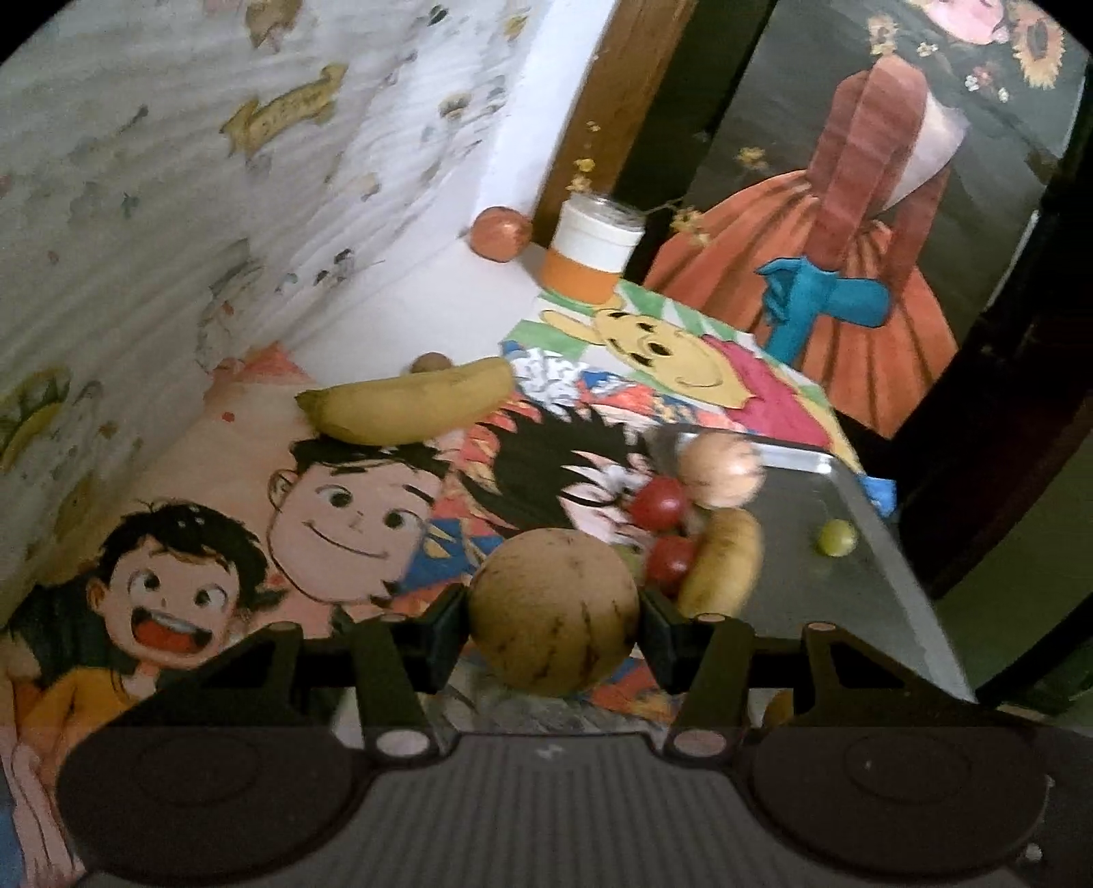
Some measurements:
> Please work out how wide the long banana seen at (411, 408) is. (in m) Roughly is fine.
about 0.03 metres
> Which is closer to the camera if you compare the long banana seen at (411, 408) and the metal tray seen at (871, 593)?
the long banana
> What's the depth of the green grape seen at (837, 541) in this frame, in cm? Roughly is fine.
about 31 centimetres
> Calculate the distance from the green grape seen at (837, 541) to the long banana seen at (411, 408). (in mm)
about 287 millimetres
